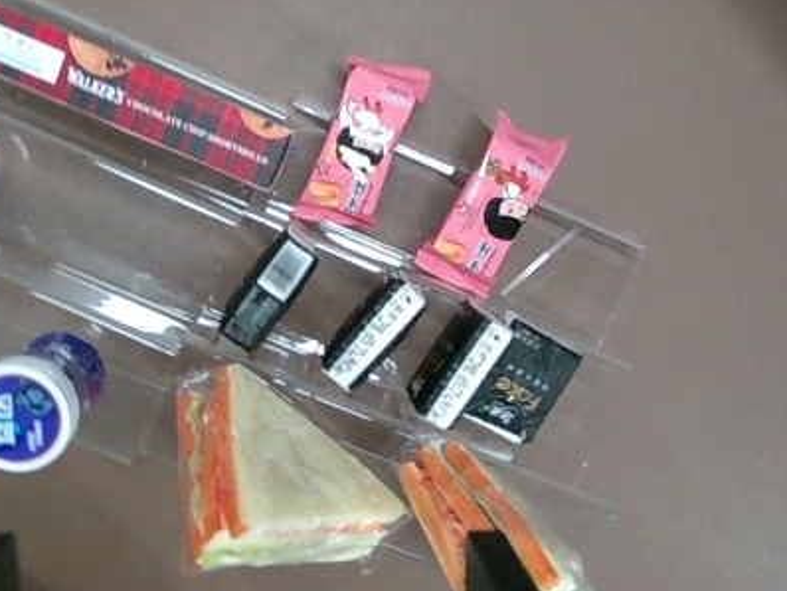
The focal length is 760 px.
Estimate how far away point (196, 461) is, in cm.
40.5
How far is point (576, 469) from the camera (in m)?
0.623
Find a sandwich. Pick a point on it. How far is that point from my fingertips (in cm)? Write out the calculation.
Where the fingertips would meet: pixel (249, 539), depth ≈ 15.5 cm
Sandwich: pixel (277, 493), depth ≈ 37.4 cm
Ahead = object depth − fingertip depth = 37.4 − 15.5 = 21.9 cm
Right of the fingertips ≈ 0.0 cm
Down from the fingertips ≈ 5.2 cm
Straight-line distance = √(ahead² + right² + down²) = √(21.9² + 0.0² + 5.2²) = 22.5 cm
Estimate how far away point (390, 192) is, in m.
0.586
